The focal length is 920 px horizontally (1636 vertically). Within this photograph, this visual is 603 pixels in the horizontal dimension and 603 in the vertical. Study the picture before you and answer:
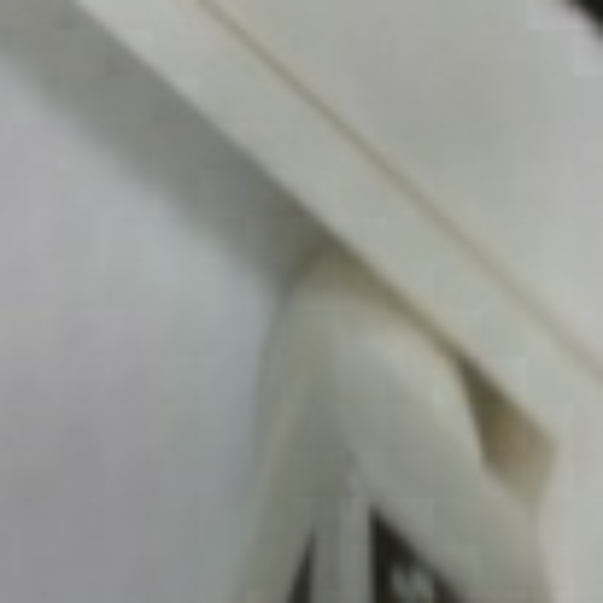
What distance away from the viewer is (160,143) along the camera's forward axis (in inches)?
5.79

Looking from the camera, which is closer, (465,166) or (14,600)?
(465,166)

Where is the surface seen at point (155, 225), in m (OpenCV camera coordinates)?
(-0.023, -0.007, 0.149)

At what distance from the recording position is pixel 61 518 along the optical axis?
0.516 feet

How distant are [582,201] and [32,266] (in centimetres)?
8.6

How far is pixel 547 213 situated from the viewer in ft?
0.398

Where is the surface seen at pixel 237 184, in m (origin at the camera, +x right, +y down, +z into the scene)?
(-0.010, -0.011, 0.148)

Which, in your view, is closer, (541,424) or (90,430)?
(541,424)

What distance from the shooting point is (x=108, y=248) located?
150 millimetres

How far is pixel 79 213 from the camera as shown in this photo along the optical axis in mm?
149

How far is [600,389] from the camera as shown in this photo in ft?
0.411

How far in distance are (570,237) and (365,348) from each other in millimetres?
29

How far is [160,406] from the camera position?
154mm

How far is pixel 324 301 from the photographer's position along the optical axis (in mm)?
135

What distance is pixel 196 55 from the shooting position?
117 mm

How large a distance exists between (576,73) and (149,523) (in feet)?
0.269

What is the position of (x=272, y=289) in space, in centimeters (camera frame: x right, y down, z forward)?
(-0.5, -0.1, 15.1)

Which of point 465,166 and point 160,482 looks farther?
point 160,482

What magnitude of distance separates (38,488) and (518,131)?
86 mm

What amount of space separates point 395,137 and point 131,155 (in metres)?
0.048

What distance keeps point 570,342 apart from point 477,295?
1.4 centimetres
